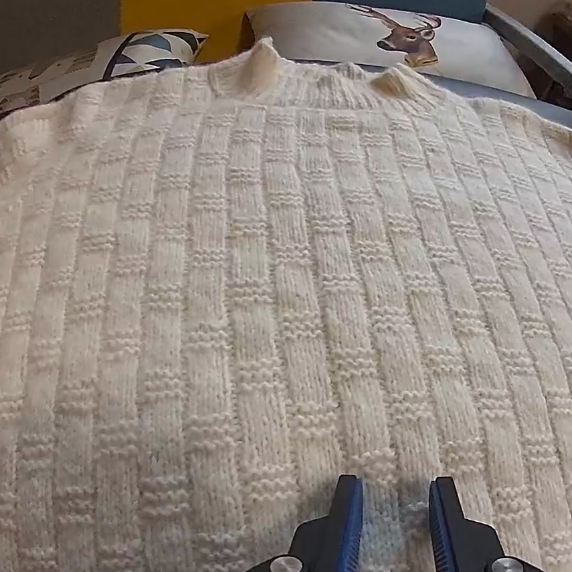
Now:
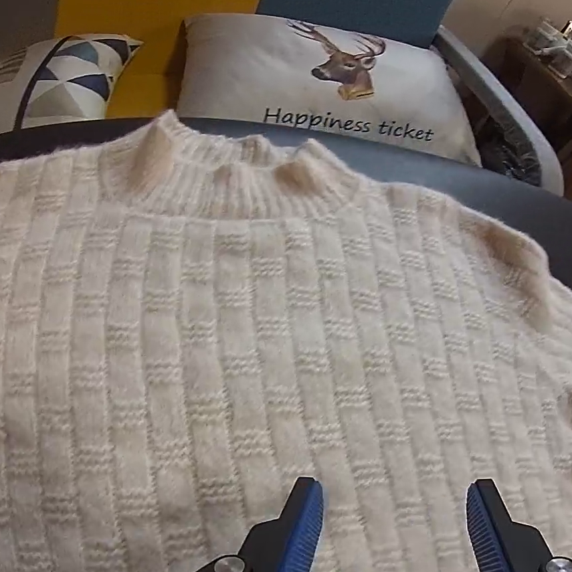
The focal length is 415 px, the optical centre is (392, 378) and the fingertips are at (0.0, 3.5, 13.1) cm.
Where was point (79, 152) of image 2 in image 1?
[188, 70]
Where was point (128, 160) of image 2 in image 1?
[235, 73]
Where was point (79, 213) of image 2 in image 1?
[195, 107]
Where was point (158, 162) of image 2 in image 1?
[264, 73]
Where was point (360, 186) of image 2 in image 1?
[447, 97]
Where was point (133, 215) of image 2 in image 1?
[247, 106]
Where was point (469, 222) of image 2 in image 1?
[551, 129]
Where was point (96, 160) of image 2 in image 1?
[205, 74]
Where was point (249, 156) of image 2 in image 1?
[344, 75]
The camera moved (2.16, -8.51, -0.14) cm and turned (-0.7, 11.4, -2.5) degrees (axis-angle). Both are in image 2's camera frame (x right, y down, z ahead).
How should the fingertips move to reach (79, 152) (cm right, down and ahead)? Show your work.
In image 1: (188, 70)
Lens distortion: too large to triangulate
Depth by eye ≈ 16.8 cm
Right of the camera ≈ -19.0 cm
Down from the camera ≈ -13.7 cm
From the fingertips = (right, down, depth) - fingertips = (-19.0, -13.7, 16.8) - (0.0, 3.5, 13.1) = (-19.0, -17.2, 3.7) cm
If I closed now, would that point be between the fingertips? no
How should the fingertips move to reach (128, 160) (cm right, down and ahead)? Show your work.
In image 1: (235, 73)
Lens distortion: too large to triangulate
Depth by eye ≈ 18.4 cm
Right of the camera ≈ -15.8 cm
Down from the camera ≈ -13.0 cm
From the fingertips = (right, down, depth) - fingertips = (-15.8, -13.0, 18.4) - (0.0, 3.5, 13.1) = (-15.8, -16.5, 5.3) cm
If I closed now, would that point be between the fingertips? no
